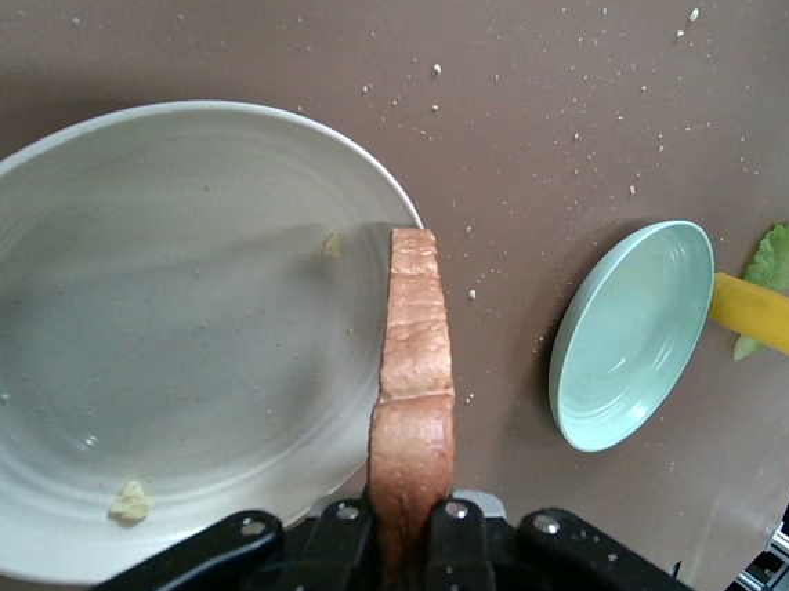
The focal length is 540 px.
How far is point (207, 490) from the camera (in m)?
0.247
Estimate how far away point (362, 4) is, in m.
0.223
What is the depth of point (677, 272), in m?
0.463
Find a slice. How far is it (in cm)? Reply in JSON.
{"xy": [415, 347], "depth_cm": 14.3}
